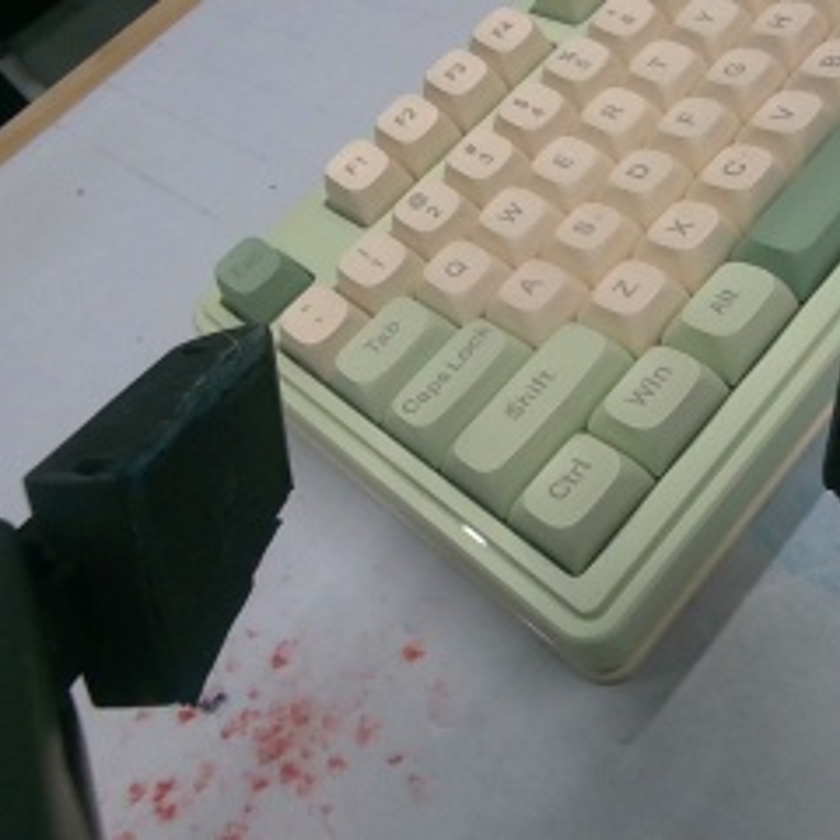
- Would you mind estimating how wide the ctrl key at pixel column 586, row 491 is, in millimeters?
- Close to 22 millimeters.
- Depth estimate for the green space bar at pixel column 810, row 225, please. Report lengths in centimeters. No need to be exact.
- Its depth is about 15 centimeters.
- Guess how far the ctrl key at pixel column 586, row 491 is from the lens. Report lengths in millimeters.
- Around 134 millimeters.
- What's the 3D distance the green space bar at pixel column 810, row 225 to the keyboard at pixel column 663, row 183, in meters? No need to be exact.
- I'd say 0.03 meters.
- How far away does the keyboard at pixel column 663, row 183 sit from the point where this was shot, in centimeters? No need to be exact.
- I'd say 17 centimeters.
